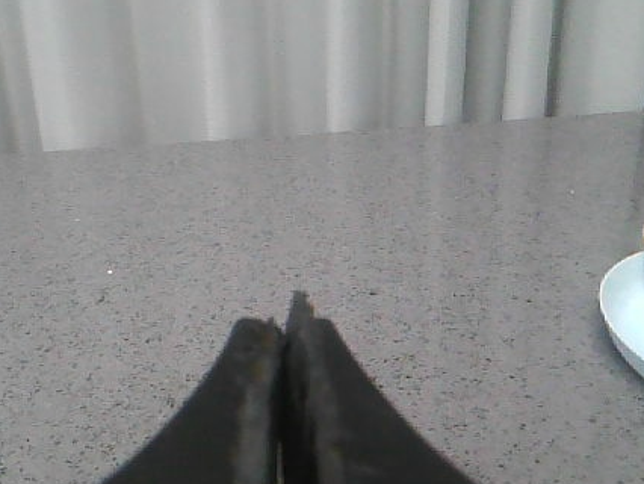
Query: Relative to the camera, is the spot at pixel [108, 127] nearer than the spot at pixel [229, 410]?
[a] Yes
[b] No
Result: b
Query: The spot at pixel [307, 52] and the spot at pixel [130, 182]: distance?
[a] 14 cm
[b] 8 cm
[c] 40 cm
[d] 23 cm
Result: d
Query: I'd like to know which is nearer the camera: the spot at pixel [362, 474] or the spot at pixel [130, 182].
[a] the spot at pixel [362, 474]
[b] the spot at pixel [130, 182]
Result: a
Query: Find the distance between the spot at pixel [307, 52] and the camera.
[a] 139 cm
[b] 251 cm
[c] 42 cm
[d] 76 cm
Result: d
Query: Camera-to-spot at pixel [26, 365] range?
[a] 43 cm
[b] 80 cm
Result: a
